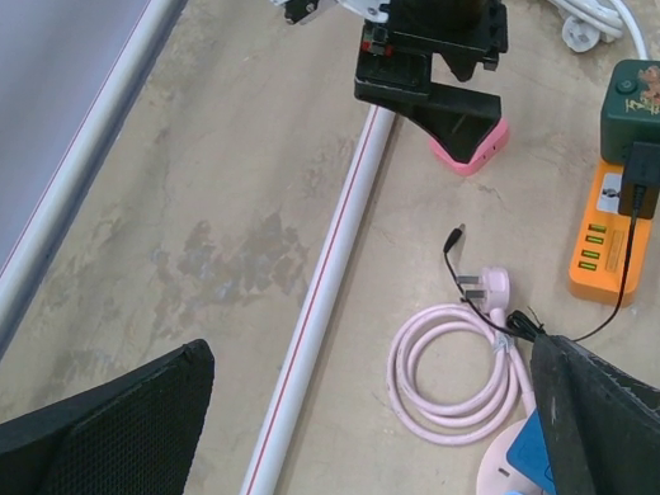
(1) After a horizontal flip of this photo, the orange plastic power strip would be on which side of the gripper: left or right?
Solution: Left.
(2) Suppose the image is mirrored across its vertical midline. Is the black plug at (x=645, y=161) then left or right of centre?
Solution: Left.
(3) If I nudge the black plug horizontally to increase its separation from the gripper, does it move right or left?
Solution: Right.
